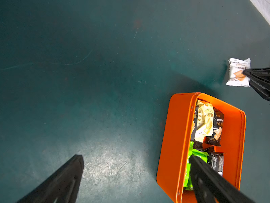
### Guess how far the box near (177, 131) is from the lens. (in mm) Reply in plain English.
In this image, the depth of the box near (177, 131) is roughly 199 mm.

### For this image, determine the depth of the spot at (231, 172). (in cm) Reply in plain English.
From the lens, the spot at (231, 172) is about 25.5 cm away.

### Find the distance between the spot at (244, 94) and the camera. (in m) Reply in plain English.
Seen from the camera, the spot at (244, 94) lies at a depth of 0.369 m.

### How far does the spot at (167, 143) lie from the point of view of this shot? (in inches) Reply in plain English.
From where the picture was taken, the spot at (167, 143) is about 8.5 in away.

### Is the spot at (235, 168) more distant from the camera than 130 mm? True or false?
True

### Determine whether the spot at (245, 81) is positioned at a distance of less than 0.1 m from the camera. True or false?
False

